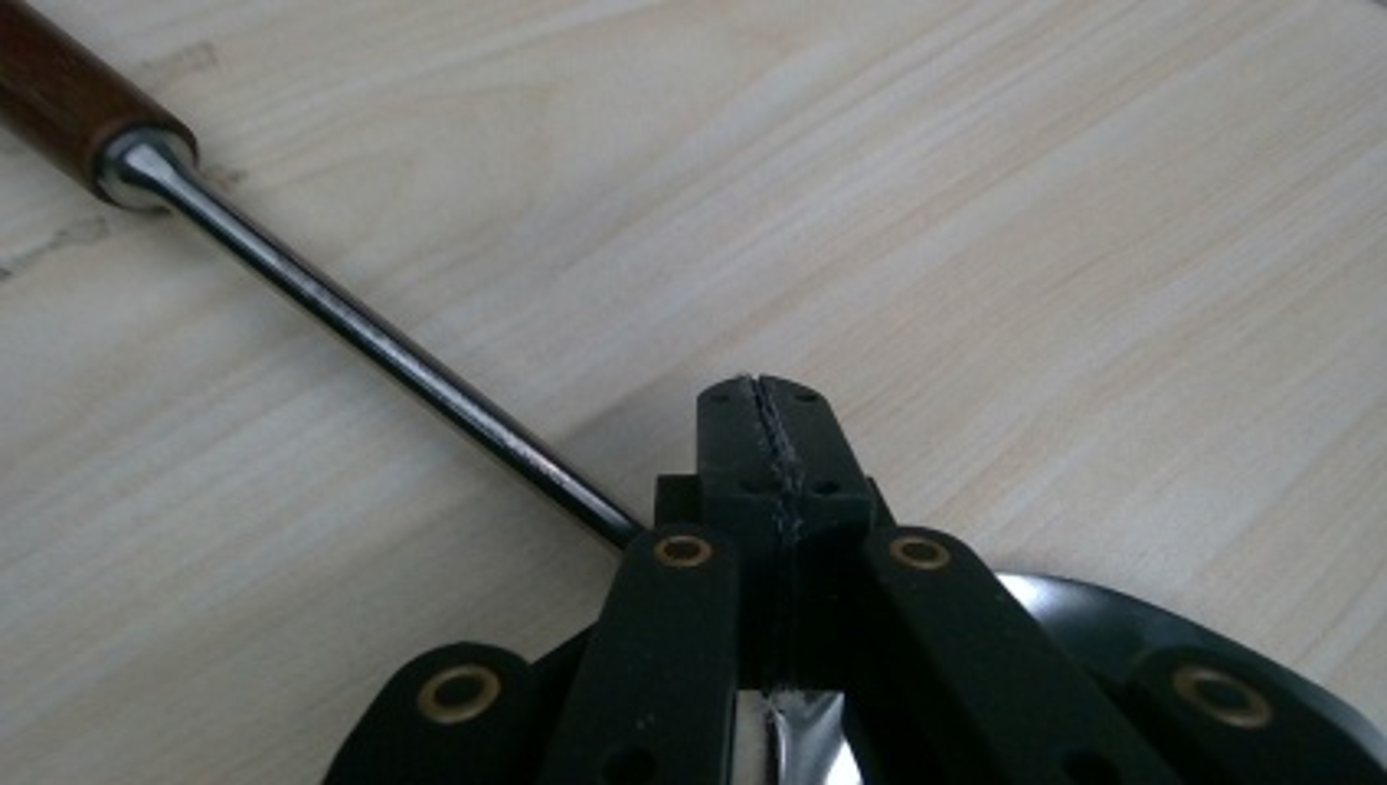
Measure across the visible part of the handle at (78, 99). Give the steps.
Real size ≈ 1.7 cm
Edge pixels: (40, 149), (104, 66)
Size in pixels = √((104 - 40)² + (149 - 66)²) = 105 px
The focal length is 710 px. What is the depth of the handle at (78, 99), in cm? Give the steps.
Depth = focal length × real size / size in pixels = 710 × 1.7 / 105 = 11.5 cm
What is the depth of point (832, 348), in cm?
13.6
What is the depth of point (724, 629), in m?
0.060
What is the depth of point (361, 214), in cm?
13.0
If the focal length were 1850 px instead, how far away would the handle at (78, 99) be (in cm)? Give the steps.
Depth = focal length × real size / size in pixels = 1850 × 1.7 / 105 = 30.0 cm
